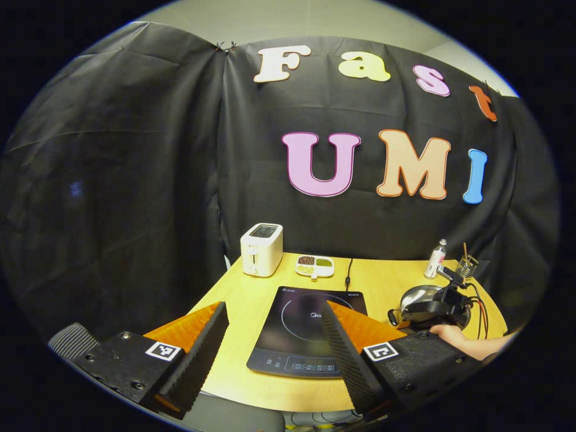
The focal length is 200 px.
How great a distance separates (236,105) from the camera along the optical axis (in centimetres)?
77.0

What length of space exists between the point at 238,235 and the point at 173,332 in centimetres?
85.6

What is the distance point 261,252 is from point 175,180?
1.415ft

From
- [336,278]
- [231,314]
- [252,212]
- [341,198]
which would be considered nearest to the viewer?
[231,314]

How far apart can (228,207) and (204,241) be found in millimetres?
220

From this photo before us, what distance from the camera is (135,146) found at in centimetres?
40.8

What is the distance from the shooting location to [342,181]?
0.745m

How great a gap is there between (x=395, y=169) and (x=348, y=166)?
7.83 inches

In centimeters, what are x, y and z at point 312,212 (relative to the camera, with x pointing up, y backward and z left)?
(1.9, -81.5, -10.7)

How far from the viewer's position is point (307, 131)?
2.385 ft

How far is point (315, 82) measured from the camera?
2.155ft

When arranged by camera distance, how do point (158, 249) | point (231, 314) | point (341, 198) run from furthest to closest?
1. point (341, 198)
2. point (158, 249)
3. point (231, 314)

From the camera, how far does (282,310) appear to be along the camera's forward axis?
1.476 feet

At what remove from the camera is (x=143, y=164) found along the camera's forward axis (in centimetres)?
45.6

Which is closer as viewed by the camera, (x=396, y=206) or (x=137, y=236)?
(x=137, y=236)

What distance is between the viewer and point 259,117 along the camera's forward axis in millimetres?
759

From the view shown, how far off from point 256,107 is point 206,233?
2.361ft

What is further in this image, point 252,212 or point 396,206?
point 252,212

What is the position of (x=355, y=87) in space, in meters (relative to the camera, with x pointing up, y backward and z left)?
(0.637, -0.621, -0.307)

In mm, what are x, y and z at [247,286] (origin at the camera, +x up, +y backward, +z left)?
(-271, -599, 135)

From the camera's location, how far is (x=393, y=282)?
0.630 m

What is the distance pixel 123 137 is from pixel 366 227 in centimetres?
96.8

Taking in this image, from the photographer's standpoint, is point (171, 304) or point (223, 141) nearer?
point (171, 304)
